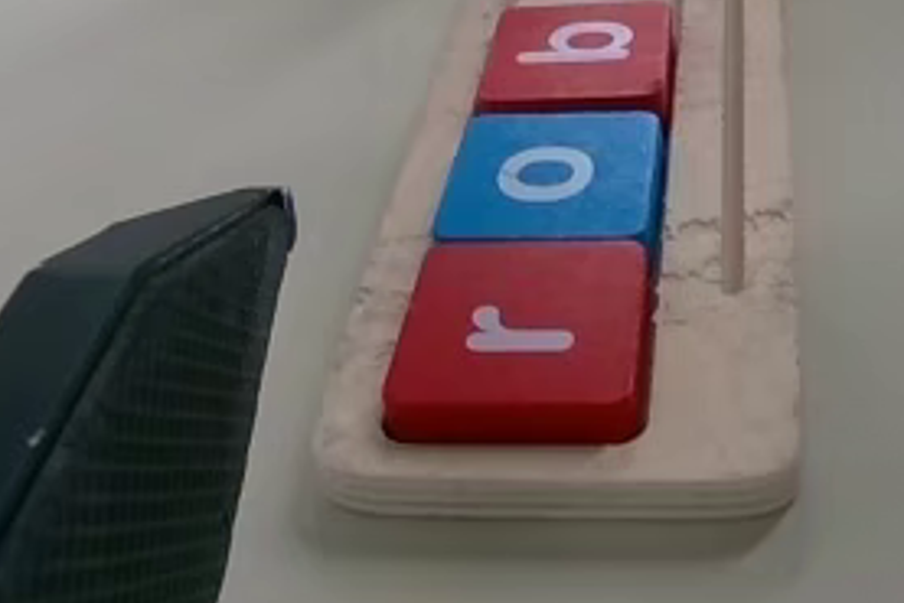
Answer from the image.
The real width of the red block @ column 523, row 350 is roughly 3.2 centimeters.
